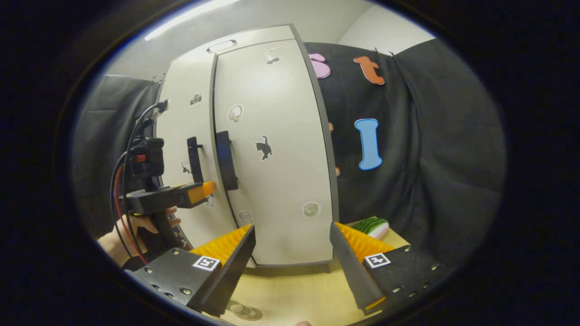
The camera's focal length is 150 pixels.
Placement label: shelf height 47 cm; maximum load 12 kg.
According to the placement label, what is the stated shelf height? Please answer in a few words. 47 cm
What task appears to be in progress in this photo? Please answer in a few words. Apparently opening or closing a cabinet
Which of the point at x=244, y=158 and the point at x=317, y=71 is the camera farther from? The point at x=317, y=71.
Find the depth of the point at x=367, y=245. About 3 inches.
Determine whether the tall pale-grey two-door cabinet at pixel x=253, y=149 is positioned at a distance of less than 28 inches from the camera. Yep.
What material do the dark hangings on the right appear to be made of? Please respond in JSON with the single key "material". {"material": "fabric"}
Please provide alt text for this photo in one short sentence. A fisheye view shows gripper jaws in front of a pale cabinet decorated with stickers.
